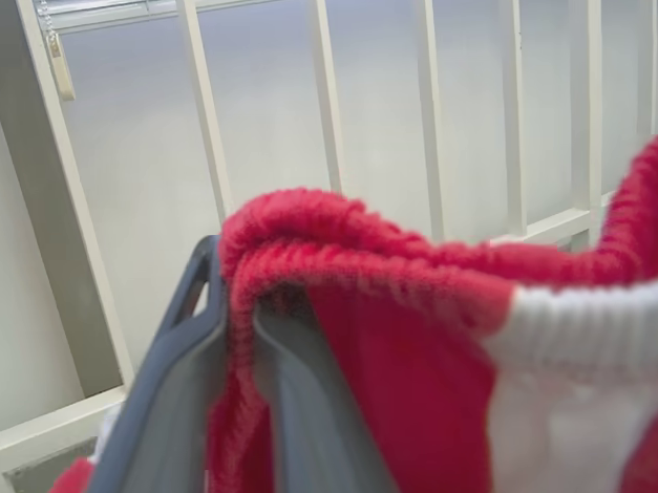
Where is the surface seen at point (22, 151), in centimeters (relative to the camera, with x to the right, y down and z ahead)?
(-44.0, -13.6, 66.8)

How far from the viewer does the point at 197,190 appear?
86.7 cm

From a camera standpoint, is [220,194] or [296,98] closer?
[220,194]

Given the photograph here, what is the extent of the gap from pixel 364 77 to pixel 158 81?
342 mm

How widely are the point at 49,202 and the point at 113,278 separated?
0.171 meters

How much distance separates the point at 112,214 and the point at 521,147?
2.369ft

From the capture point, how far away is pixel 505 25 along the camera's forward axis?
91.6 centimetres

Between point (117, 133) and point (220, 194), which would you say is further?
point (117, 133)

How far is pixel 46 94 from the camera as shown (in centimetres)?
53.4

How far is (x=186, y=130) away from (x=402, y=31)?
0.405 meters

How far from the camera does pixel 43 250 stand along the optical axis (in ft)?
2.371

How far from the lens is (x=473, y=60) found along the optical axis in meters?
0.974

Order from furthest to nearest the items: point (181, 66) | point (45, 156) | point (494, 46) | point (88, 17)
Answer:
point (494, 46) > point (181, 66) > point (45, 156) > point (88, 17)

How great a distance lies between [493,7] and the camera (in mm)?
970

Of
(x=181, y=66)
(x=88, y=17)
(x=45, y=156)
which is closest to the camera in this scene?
(x=88, y=17)

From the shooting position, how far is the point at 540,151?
1.116 metres

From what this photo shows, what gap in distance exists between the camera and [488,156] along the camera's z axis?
105.3cm

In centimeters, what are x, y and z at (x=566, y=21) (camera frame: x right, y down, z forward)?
(45.7, -44.1, 107.4)

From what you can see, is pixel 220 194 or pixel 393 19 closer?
pixel 220 194

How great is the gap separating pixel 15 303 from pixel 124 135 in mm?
331

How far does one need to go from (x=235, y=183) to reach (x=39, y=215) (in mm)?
322

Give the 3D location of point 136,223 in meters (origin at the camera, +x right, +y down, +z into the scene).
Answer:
(-0.319, -0.036, 0.820)

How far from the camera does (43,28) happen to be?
1.879ft
